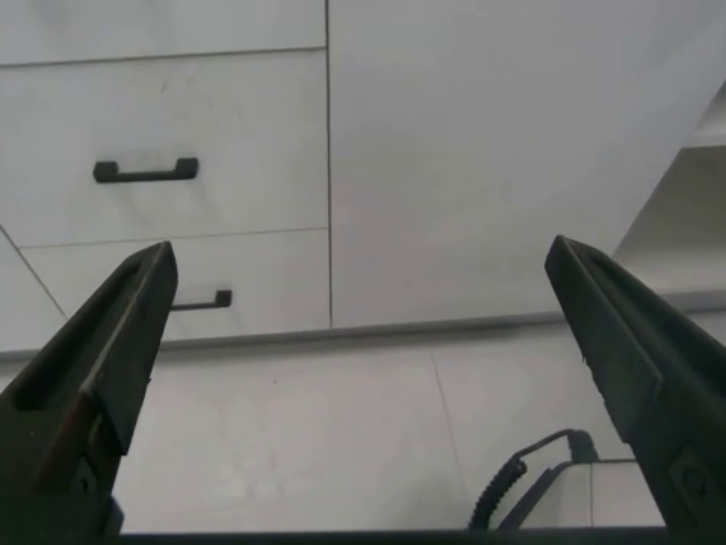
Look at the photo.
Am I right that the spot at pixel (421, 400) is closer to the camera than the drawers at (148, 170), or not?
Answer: no
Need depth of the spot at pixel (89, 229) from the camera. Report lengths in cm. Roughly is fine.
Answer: 55 centimetres, roughly.
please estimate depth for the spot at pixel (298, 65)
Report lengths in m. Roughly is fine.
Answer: The camera is 0.44 metres from the spot at pixel (298, 65).
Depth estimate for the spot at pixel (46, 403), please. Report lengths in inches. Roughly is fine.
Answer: Close to 3 inches.
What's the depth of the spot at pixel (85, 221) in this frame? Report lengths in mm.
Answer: Approximately 542 millimetres.
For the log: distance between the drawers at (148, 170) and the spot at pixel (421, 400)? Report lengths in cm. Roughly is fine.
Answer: I get 55 centimetres.
